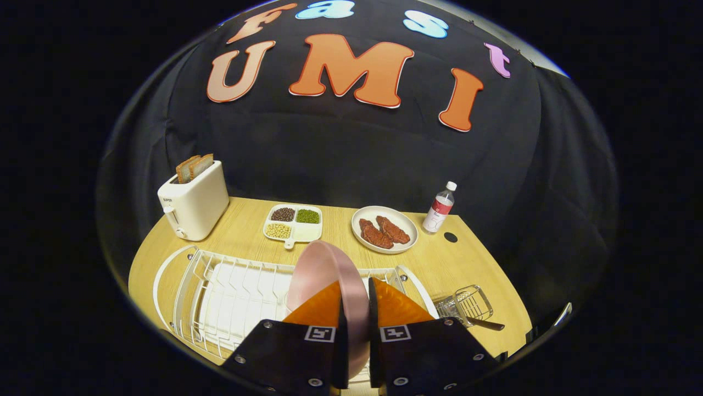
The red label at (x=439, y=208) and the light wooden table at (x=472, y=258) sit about 21.0 cm from each other.
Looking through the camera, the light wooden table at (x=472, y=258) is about 43.5 cm away.
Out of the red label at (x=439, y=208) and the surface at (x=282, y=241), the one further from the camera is the red label at (x=439, y=208).
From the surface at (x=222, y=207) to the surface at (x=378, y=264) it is 46.4 cm.
